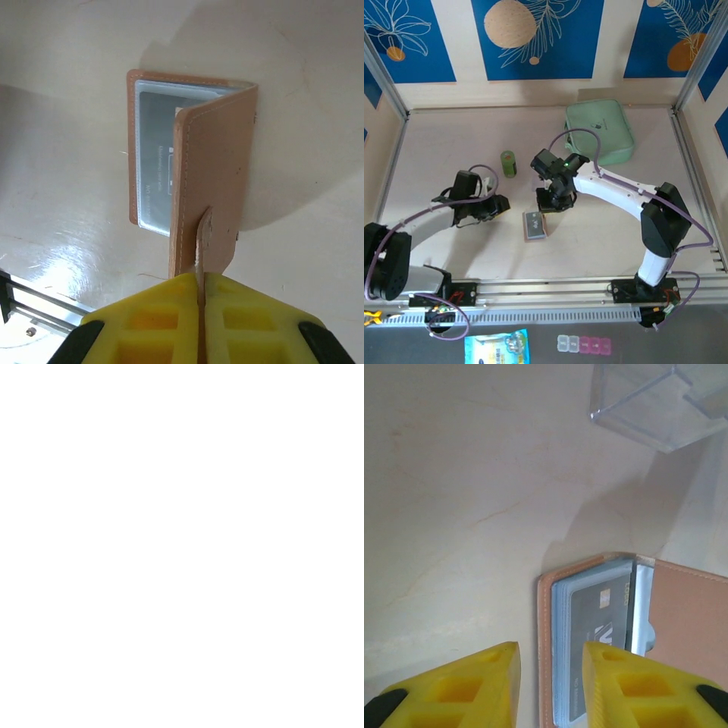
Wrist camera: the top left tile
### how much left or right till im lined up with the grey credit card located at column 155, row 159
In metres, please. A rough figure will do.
left 0.03 metres

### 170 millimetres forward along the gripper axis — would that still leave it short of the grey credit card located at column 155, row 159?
no

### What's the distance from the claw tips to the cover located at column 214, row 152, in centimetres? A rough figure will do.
5 centimetres

